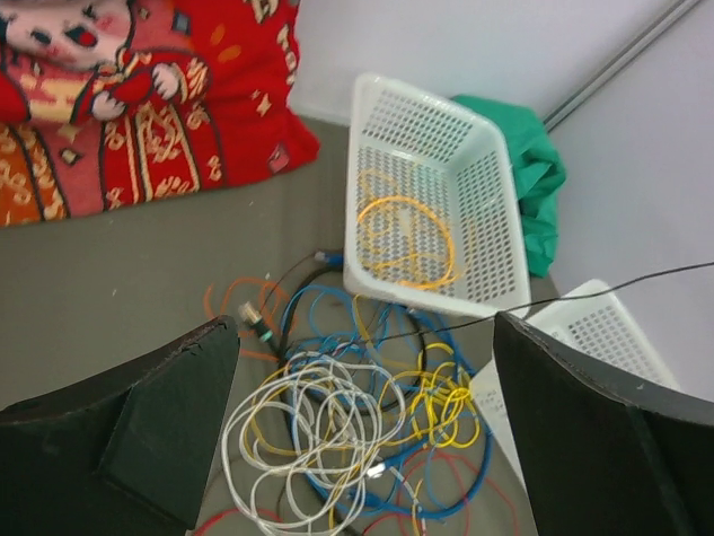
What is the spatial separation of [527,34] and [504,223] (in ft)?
1.128

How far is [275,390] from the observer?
1.563ft

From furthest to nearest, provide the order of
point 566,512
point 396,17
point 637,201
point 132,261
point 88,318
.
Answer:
point 637,201
point 396,17
point 132,261
point 88,318
point 566,512

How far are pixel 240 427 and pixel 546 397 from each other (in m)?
0.401

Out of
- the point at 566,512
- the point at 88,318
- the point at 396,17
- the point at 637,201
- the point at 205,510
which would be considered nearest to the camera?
the point at 566,512

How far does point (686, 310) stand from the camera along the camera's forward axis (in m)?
0.708

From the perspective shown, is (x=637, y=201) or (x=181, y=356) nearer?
(x=181, y=356)

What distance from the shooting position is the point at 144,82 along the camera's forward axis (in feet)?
1.255

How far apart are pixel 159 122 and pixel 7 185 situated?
150 millimetres

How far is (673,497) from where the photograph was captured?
62 mm

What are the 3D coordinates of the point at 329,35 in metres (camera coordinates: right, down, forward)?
(-0.041, -0.348, 0.657)

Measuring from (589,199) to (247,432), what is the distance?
76.1cm

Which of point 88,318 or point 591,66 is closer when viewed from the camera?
point 88,318

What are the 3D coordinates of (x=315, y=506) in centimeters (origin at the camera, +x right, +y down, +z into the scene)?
(-4.2, 24.2, 44.5)

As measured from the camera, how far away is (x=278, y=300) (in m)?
0.537

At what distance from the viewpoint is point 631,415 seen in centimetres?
7.1

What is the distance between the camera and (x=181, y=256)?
0.503 meters

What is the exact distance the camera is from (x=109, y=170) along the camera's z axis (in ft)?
1.485

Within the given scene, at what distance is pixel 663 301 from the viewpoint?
73.6 cm

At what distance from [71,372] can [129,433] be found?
15.26 inches

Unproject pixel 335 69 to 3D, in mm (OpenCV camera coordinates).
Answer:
(-35, -322, 712)

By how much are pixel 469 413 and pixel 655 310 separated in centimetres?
41.1

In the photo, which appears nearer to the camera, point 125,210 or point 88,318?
point 88,318
